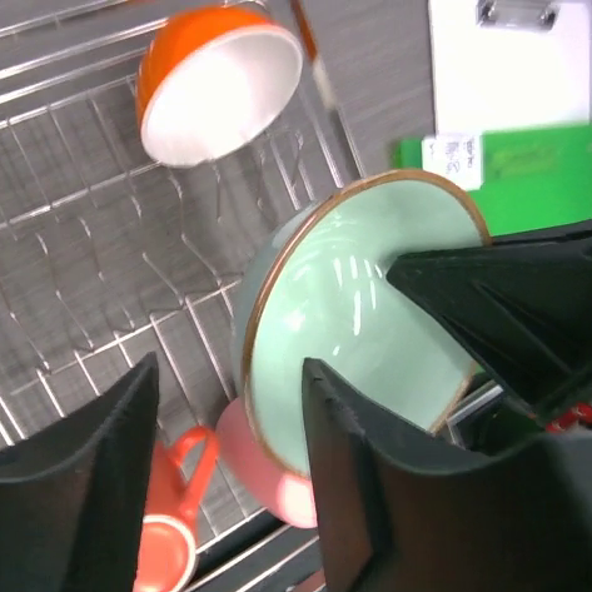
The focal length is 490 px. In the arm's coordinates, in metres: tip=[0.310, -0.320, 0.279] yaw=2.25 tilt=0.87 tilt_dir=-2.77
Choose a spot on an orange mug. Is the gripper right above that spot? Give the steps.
Orange mug: pixel (165, 560)
Where the gripper would land: (128, 308)
Gap right in the image ≈ 0.004 m
Gap up in the image ≈ -0.141 m
Image right, in the arm's axes = (cos(yaw), sin(yaw)) = (cos(2.25), sin(2.25)) = (-0.628, 0.778)
Image up, in the arm's axes = (-sin(yaw), cos(yaw)) = (-0.778, -0.628)
Move = gap right × image right + gap up × image up = 0.004 × (-0.628, 0.778) + (-0.141) × (-0.778, -0.628) = (0.107, 0.092) m
Goal = tip + move = (0.310, -0.320) + (0.107, 0.092) = (0.417, -0.228) m
Distance to move = √(0.107² + 0.092²) = 0.141 m
Lined up (within 0.02 m)? 0.141 ≥ 0.02, so no
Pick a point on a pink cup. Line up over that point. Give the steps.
Pink cup: pixel (283, 491)
Where the gripper would land: (128, 308)
Gap right in the image ≈ 0.078 m
Gap up in the image ≈ -0.108 m
Image right, in the arm's axes = (cos(yaw), sin(yaw)) = (cos(2.25), sin(2.25)) = (-0.628, 0.778)
Image up, in the arm's axes = (-sin(yaw), cos(yaw)) = (-0.778, -0.628)
Move = gap right × image right + gap up × image up = 0.078 × (-0.628, 0.778) + (-0.108) × (-0.778, -0.628) = (0.035, 0.129) m
Goal = tip + move = (0.310, -0.320) + (0.035, 0.129) = (0.345, -0.191) m
Distance to move = √(0.035² + 0.129²) = 0.134 m
Lined up to begin with (within 0.02 m)? 0.134 ≥ 0.02, so no
